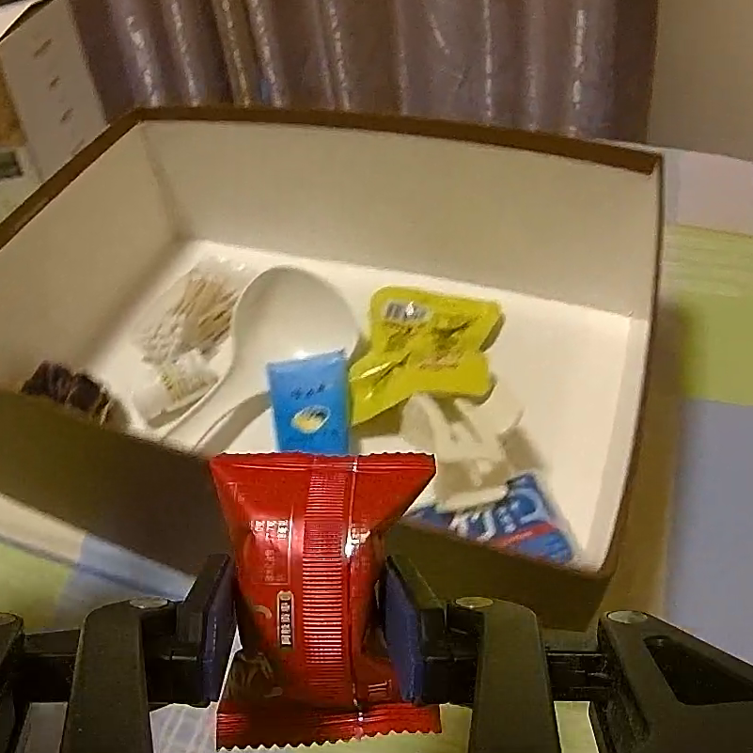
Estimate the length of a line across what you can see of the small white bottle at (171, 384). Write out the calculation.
Physical size ≈ 4.8 cm
Endpoints: (135, 405), (208, 363)
Apparent size = √((208 − 135)² + (405 − 363)²) = 84 px
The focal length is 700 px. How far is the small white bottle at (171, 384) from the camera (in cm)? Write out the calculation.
Distance from the camera = focal length × physical size ÷ apparent size = 700 × 4.8 ÷ 84 = 40.0 cm
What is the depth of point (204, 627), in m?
0.099
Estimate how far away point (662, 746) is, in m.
0.057
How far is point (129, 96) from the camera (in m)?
1.589
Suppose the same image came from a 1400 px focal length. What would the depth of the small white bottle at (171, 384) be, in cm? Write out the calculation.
Distance from the camera = focal length × physical size ÷ apparent size = 1400 × 4.8 ÷ 84 = 80.0 cm
